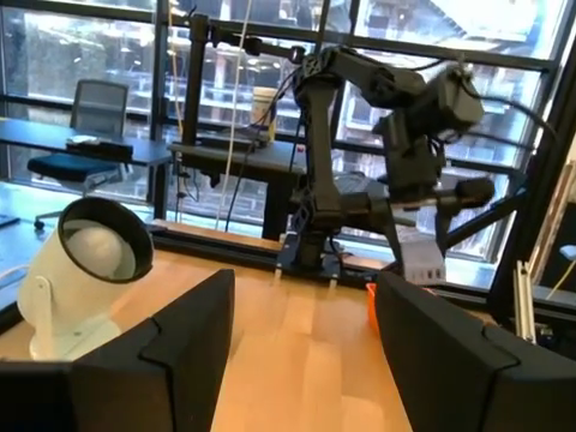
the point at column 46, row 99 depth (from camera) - 3.41 m
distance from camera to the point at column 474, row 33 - 3.25 m
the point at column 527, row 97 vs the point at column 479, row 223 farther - the point at column 527, row 97
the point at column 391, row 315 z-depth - 0.09 m
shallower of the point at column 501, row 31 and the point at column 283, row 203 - the point at column 283, row 203
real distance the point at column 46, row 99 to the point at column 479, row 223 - 3.87 m
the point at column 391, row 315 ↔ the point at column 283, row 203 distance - 1.07 m
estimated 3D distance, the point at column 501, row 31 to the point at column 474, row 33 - 0.20 m
